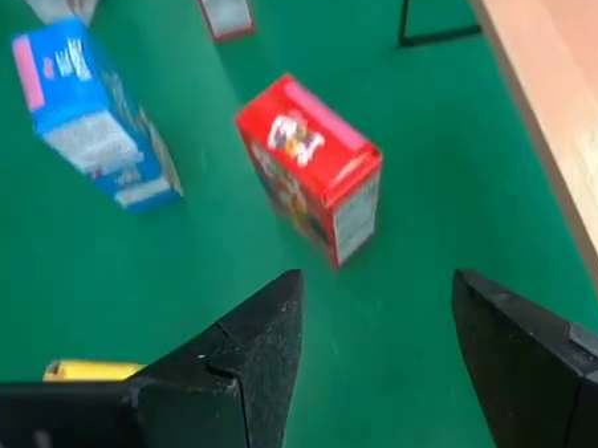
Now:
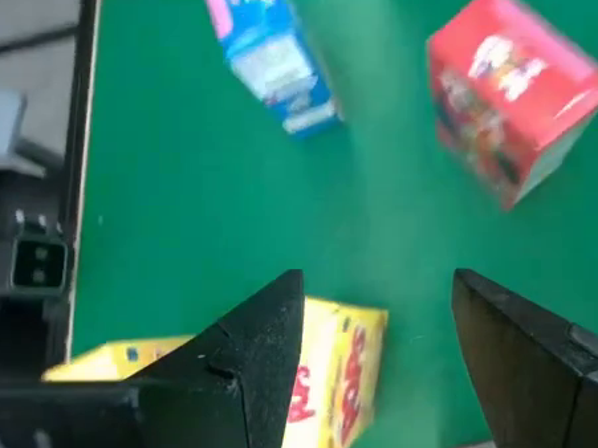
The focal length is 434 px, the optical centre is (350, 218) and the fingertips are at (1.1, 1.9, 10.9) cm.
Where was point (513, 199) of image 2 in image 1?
[337, 260]
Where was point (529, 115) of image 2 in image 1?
[317, 178]
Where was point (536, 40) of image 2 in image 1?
[316, 118]
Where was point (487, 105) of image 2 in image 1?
[286, 171]
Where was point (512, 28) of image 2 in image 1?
[297, 108]
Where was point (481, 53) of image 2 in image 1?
[275, 128]
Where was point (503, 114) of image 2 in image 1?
[298, 178]
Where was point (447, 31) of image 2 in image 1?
[247, 110]
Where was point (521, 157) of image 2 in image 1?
[321, 215]
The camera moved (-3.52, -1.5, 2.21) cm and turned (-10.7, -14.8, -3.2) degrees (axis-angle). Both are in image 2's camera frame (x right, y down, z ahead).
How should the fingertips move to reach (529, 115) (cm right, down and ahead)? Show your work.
Same point in image 1: (317, 178)
Lens distortion: small
Without the rotation = (317, 178) rotated by (10.7, 14.8, 3.2) degrees = (436, 94)
Shift in x = 436 - 529 = -93 px
Pixels from centre = 436 - 350 = 86 px
Depth = (focal length * move right - pixels from centre * move ahead) / shift = (434 * (-3.52) - 86 * 2.21) / (-93) = (-1527.68 - 190.06) / (-93) = -1717.74 / (-93) = 18.5 cm
Right of the camera = (x - centre x) * depth / focal length = (529 - 350) * 18.5 / 434 = 7.6 cm
Down from the camera = (y - centre y) * depth / focal length = (115 - 218) * 18.5 / 434 = -4.4 cm
Offset = (right, down, depth) - fingertips = (7.6, -4.4, 18.5) - (1.1, 1.9, 10.9) = (6.5, -6.3, 7.6) cm
Would closing now pinch that exact spot? no
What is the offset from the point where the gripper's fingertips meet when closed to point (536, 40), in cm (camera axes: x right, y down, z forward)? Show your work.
Same point in image 1: (316, 118)
Lens distortion: small
Without the rotation = (316, 118) rotated by (10.7, 14.8, 3.2) degrees = (439, 26)
Shift in x = 439 - 536 = -97 px
Pixels from centre = 439 - 350 = 89 px
Depth = (focal length * move right - pixels from centre * move ahead) / shift = (434 * (-3.52) - 89 * 2.21) / (-97) = (-1527.68 - 196.69) / (-97) = -1724.37 / (-97) = 17.8 cm
Right of the camera = (x - centre x) * depth / focal length = (536 - 350) * 17.8 / 434 = 7.6 cm
Down from the camera = (y - centre y) * depth / focal length = (40 - 218) * 17.8 / 434 = -7.3 cm
Offset = (right, down, depth) - fingertips = (7.6, -7.3, 17.8) - (1.1, 1.9, 10.9) = (6.5, -9.2, 6.9) cm
Would closing now pinch that exact spot? no
